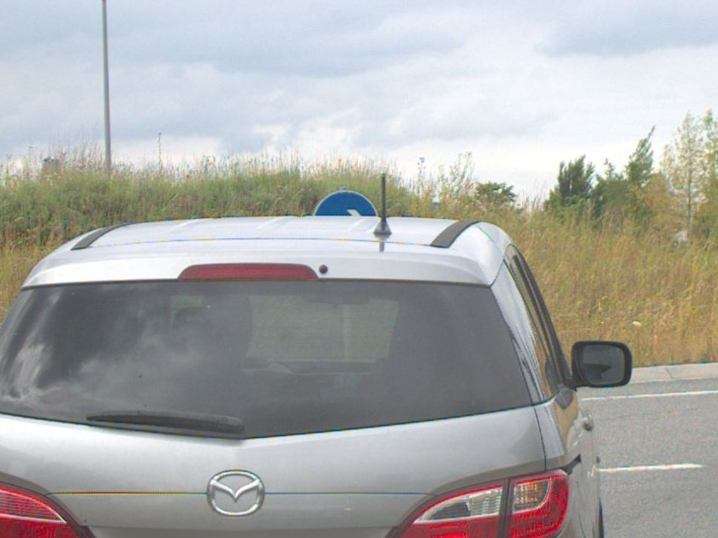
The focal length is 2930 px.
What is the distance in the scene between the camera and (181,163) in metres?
36.1

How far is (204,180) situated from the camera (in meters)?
31.9

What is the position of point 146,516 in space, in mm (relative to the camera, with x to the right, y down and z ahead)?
(-518, 600, 7148)

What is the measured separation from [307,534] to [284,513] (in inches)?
3.7

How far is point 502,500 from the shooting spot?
713 cm

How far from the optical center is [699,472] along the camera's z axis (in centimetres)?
1711

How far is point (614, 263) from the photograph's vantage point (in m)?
30.7

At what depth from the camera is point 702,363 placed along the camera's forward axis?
2530 cm

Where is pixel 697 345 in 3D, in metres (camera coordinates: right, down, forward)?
(2.97, 0.67, 25.85)

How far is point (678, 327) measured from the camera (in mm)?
25938

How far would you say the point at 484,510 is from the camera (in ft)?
23.6

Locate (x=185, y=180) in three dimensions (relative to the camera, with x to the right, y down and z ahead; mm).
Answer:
(-1852, -942, 31282)

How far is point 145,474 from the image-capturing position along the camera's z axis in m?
7.13
